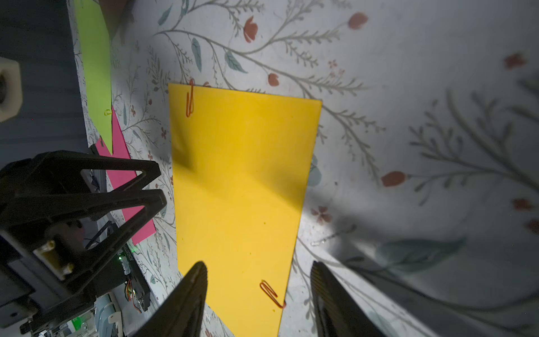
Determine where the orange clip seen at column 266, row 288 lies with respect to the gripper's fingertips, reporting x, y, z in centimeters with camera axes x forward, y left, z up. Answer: (4.5, -0.4, -3.5)
